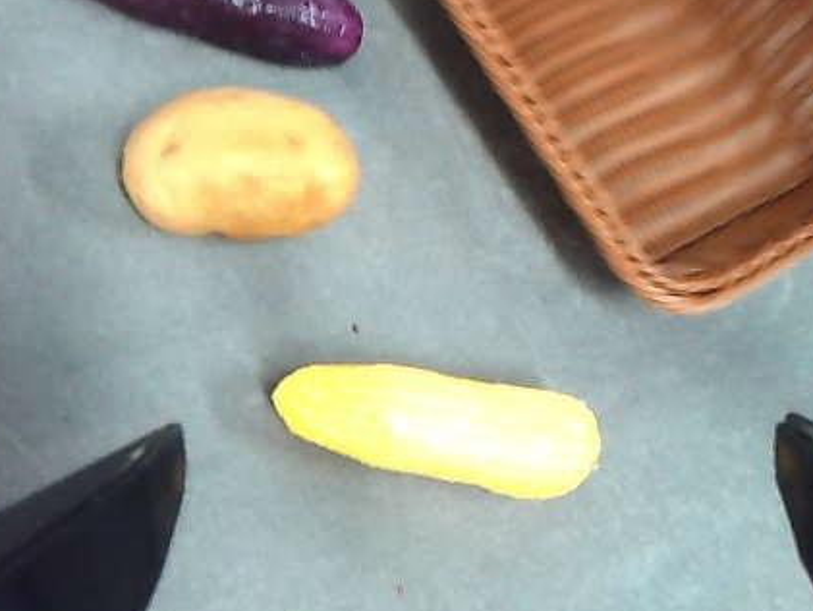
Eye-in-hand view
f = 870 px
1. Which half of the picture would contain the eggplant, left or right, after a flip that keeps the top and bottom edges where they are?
right
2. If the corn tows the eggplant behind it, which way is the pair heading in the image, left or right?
right
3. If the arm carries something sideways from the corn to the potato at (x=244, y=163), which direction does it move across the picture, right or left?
left
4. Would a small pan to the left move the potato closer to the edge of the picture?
no
